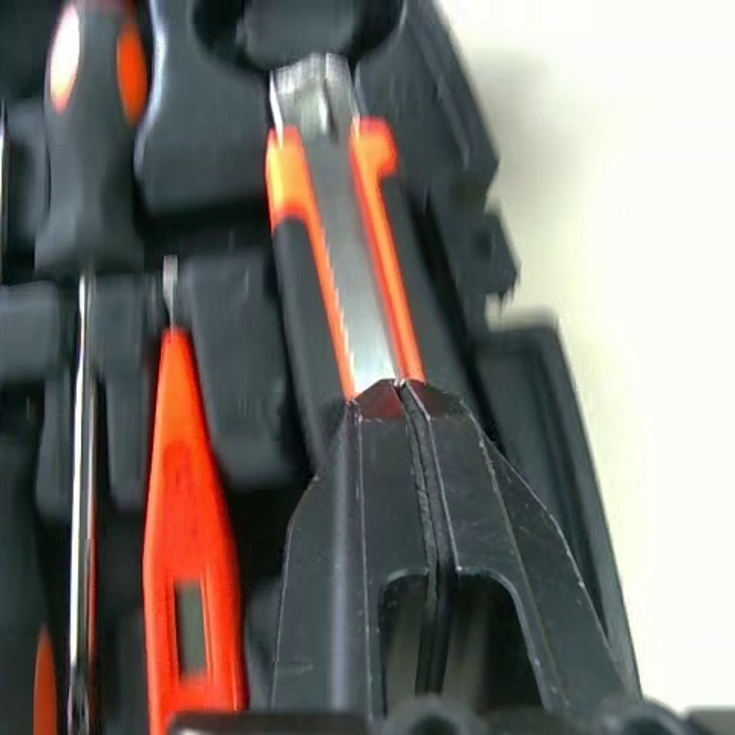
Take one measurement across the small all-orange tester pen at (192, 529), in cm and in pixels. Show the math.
Real size ≈ 1.6 cm
Edge pixels: (145, 532), (232, 528)
Size in the image = √((232 − 145)² + (532 − 528)²) = 87 px
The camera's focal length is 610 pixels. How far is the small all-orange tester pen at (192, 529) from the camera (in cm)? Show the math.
Depth = focal length × real size ÷ size in the image = 610 × 1.6 ÷ 87 = 11.2 cm
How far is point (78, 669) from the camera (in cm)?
10.9
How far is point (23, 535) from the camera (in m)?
0.118
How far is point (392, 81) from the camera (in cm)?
14.8
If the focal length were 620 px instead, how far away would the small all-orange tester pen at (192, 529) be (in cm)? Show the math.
Depth = focal length × real size ÷ size in the image = 620 × 1.6 ÷ 87 = 11.4 cm
